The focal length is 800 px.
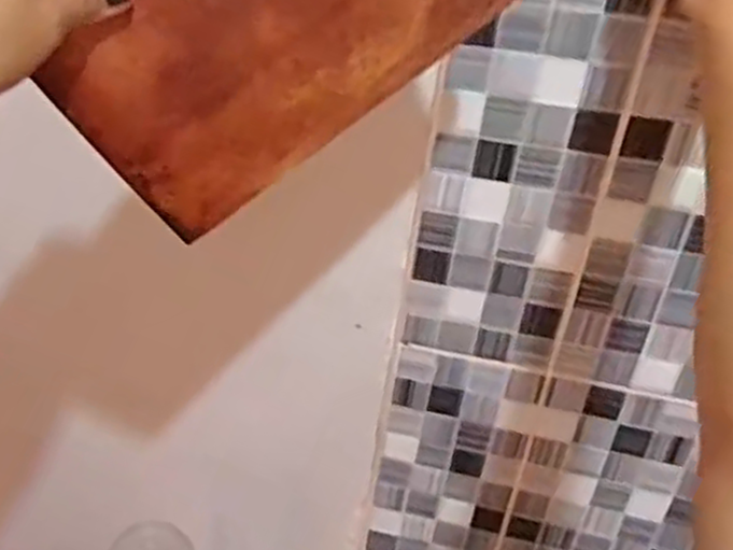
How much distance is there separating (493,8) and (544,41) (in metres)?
0.07

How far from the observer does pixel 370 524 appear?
64.1 centimetres

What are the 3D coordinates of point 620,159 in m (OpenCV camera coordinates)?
(0.141, -0.064, 0.474)

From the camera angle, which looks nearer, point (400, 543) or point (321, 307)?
point (321, 307)

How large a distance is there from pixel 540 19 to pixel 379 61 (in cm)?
11.2

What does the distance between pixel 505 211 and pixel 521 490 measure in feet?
0.71

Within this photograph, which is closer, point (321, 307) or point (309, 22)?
point (309, 22)

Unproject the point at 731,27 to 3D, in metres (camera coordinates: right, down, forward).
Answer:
(0.150, -0.102, 0.359)

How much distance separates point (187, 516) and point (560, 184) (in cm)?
40.9

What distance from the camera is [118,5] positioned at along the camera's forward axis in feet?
1.10

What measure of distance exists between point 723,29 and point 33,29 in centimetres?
27.9

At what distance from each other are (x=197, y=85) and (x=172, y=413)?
1.101 ft

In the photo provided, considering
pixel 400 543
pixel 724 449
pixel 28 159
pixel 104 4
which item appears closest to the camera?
pixel 724 449

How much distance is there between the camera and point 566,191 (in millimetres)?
487

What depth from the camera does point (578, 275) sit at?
1.673 ft

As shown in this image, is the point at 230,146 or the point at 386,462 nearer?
the point at 230,146

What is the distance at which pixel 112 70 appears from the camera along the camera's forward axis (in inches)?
13.77

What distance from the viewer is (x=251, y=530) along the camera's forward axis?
0.67m

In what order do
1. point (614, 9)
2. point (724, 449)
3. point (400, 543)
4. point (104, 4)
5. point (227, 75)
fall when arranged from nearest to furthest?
1. point (724, 449)
2. point (104, 4)
3. point (227, 75)
4. point (614, 9)
5. point (400, 543)

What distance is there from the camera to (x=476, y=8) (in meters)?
0.39

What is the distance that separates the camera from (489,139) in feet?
1.58

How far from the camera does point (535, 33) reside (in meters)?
0.45

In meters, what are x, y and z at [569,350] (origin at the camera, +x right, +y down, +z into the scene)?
(0.129, 0.050, 0.533)
